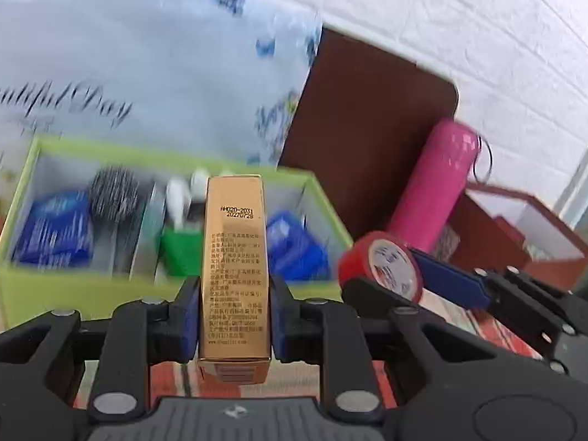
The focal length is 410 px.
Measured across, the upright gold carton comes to 2.3 cm.
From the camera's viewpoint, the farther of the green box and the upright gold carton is the green box.
